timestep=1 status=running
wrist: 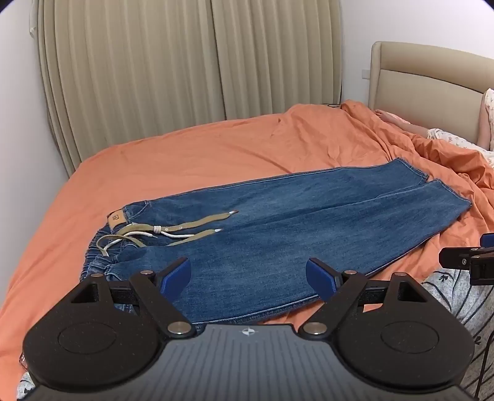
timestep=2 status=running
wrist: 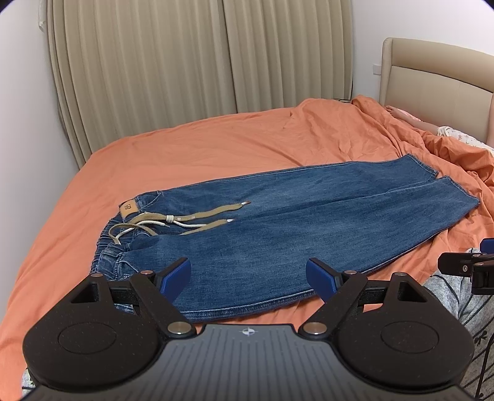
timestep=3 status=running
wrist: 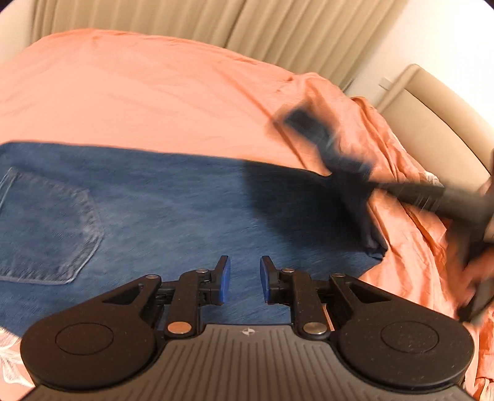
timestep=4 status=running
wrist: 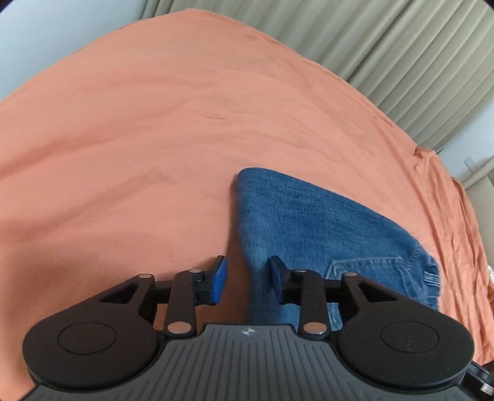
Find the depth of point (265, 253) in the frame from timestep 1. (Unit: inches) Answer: 16.1
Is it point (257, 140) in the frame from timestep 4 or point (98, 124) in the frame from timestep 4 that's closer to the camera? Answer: point (98, 124) in the frame from timestep 4
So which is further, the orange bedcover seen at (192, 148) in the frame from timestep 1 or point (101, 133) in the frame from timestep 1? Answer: point (101, 133) in the frame from timestep 1
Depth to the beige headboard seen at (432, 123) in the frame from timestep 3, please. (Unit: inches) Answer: 39.1
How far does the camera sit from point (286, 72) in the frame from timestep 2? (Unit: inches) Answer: 59.7
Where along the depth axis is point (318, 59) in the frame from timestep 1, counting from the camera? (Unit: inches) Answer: 61.2
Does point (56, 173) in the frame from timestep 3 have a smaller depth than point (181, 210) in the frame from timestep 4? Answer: no
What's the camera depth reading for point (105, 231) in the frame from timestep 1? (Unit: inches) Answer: 18.4
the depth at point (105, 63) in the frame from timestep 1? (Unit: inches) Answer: 41.1
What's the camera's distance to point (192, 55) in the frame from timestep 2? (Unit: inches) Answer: 49.5
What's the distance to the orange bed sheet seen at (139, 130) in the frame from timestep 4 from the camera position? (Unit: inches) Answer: 6.3
